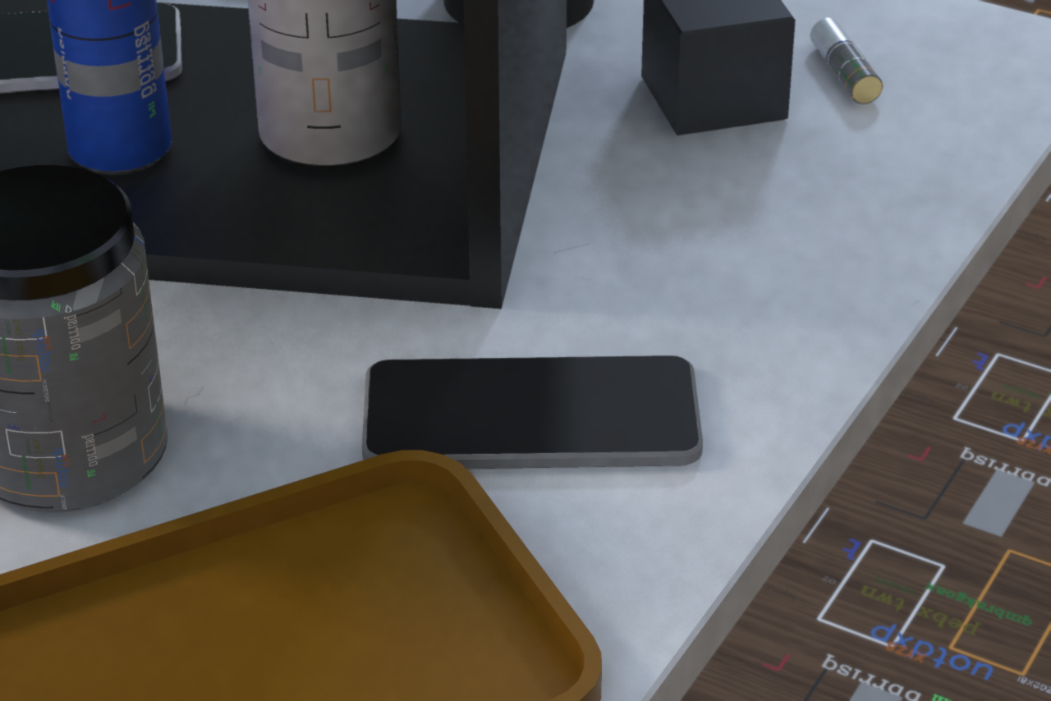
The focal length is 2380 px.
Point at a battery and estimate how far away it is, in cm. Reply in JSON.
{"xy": [846, 61], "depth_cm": 129.5}
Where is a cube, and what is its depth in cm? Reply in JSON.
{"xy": [718, 61], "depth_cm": 124.3}
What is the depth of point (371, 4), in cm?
116.4
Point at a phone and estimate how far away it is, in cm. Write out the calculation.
Pixel: (536, 410)
Edge pixels: (364, 415), (698, 410)
Size in the image = √((698 − 364)² + (415 − 410)²) = 334 px
Real size ≈ 15.0 cm
Distance = focal length × real size ÷ size in the image = 2380 × 15.0 ÷ 334 = 106.9 cm
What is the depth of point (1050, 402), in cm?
253.4
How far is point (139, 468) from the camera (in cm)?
102.7
